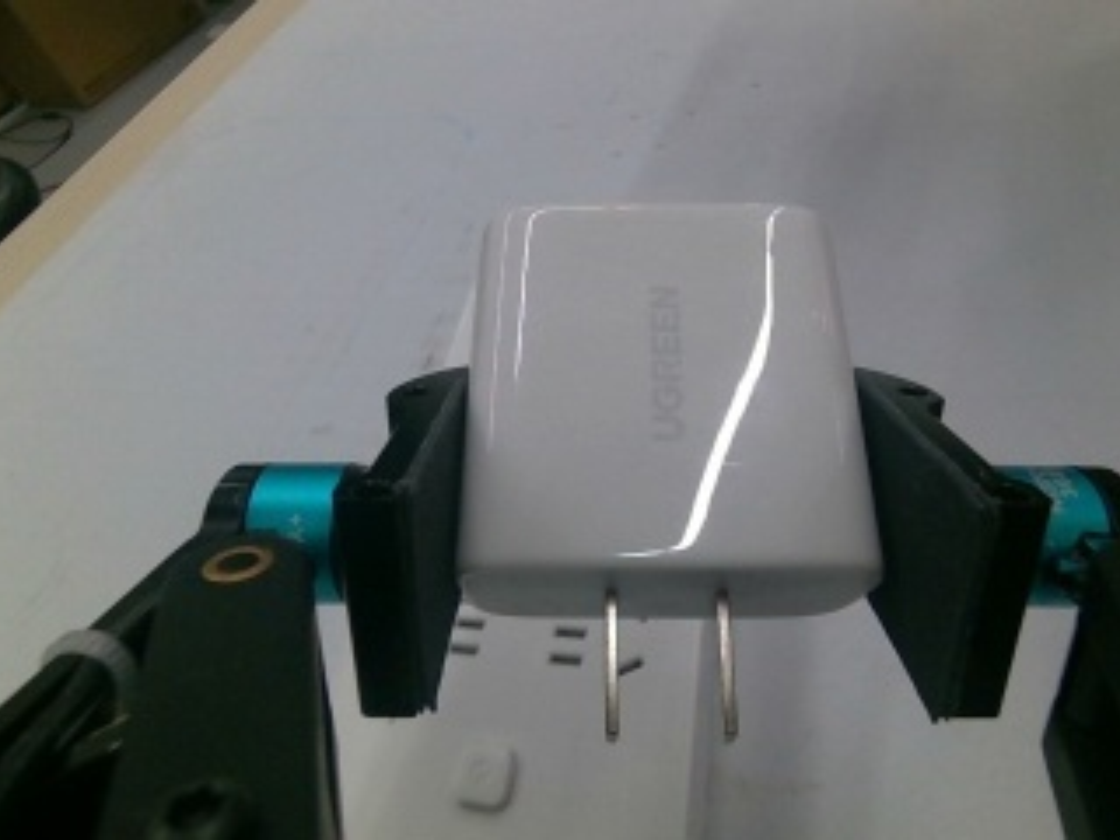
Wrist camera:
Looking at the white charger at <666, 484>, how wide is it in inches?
Around 1.9 in
